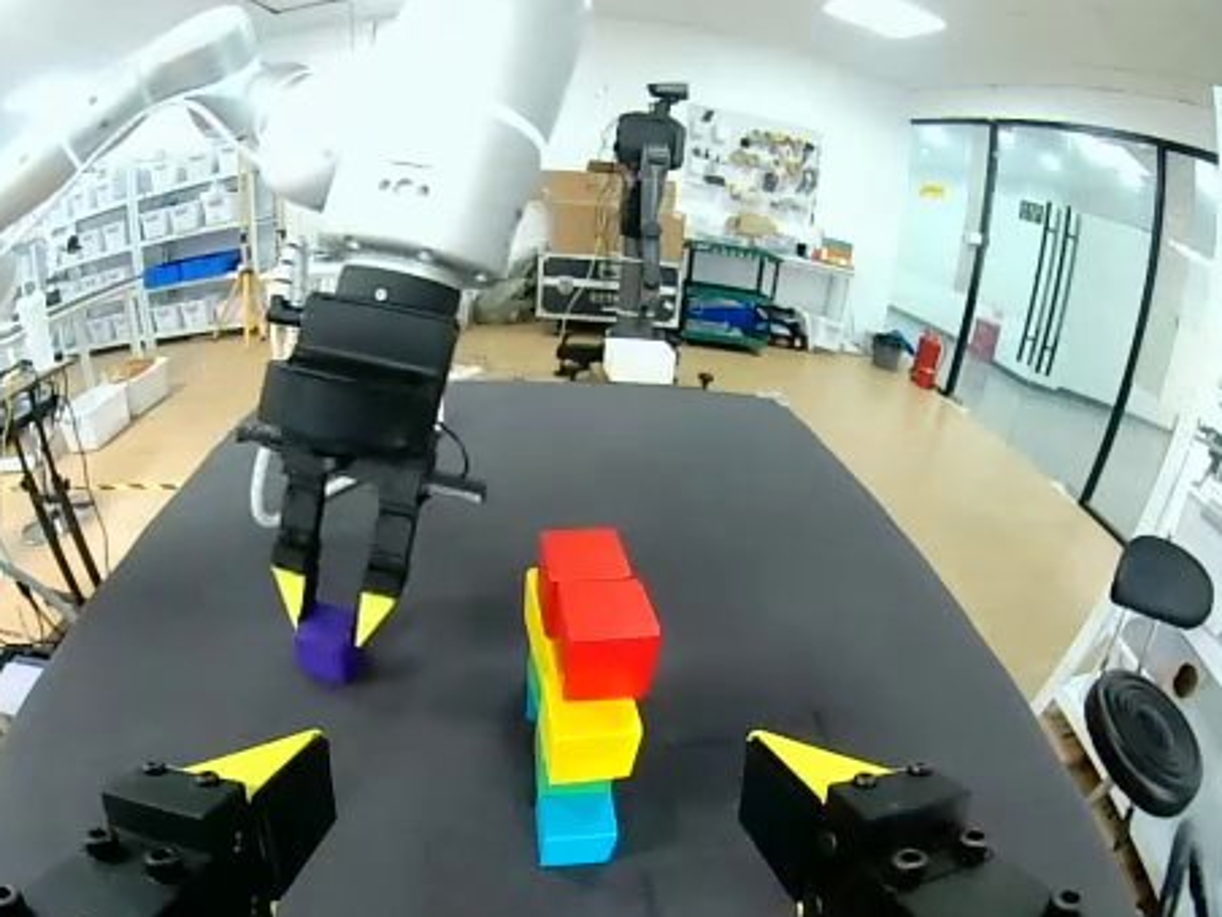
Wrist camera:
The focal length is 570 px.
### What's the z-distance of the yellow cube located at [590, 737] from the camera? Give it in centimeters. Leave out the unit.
18.2

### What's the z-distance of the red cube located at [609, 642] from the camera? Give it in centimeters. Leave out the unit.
17.8

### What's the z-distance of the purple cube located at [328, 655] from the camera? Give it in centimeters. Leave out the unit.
28.6

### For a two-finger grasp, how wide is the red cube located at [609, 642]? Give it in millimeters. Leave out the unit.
33

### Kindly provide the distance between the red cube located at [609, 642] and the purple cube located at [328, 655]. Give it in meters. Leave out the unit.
0.179

